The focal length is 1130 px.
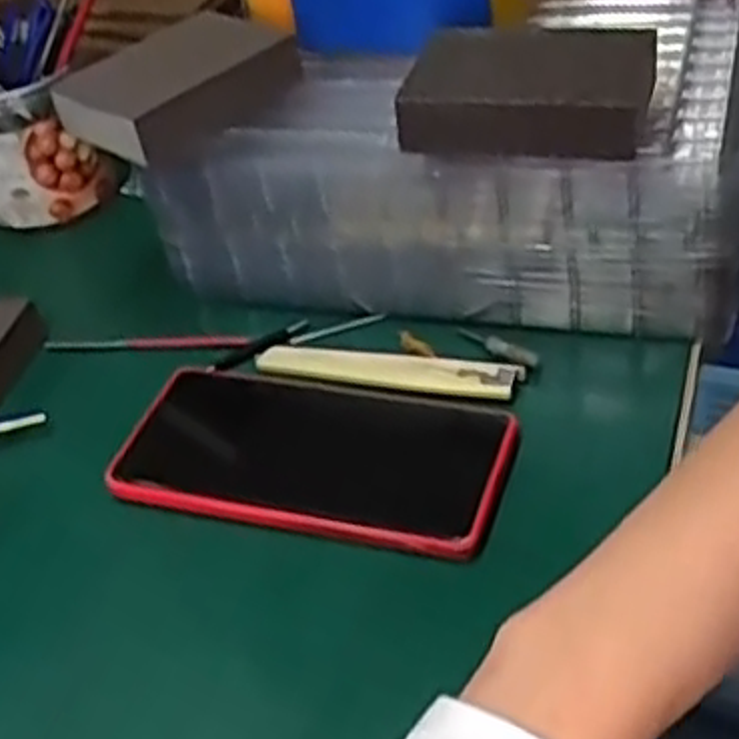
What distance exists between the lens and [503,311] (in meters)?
0.536

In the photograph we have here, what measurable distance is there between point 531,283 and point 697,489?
18.7 cm

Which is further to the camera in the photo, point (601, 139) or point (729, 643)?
point (601, 139)

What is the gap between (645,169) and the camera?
0.468m

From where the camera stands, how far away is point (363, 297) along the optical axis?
1.835ft

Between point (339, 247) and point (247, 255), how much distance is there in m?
0.050

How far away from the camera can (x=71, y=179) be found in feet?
2.096

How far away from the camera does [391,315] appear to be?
22.06 inches

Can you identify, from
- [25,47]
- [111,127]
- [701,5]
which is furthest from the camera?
[25,47]

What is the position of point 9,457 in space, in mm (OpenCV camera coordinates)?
(-163, 40, 520)

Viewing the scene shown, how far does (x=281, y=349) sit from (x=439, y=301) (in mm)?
79

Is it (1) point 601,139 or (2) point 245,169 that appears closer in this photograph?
(1) point 601,139

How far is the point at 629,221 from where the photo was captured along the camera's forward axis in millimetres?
481

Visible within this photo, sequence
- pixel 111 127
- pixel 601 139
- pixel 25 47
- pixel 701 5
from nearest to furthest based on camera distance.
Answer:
1. pixel 601 139
2. pixel 111 127
3. pixel 701 5
4. pixel 25 47

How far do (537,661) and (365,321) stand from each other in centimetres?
26.7

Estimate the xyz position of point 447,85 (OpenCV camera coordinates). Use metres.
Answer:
(0.032, -0.116, 0.460)

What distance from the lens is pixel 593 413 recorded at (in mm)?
522

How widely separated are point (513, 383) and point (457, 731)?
206 mm

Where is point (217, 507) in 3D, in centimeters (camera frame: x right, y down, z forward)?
(-6.3, 5.7, 46.9)

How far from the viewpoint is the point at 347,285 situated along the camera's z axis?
1.817ft

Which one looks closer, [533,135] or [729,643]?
[729,643]

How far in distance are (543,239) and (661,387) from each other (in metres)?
0.089

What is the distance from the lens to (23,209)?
2.105 feet
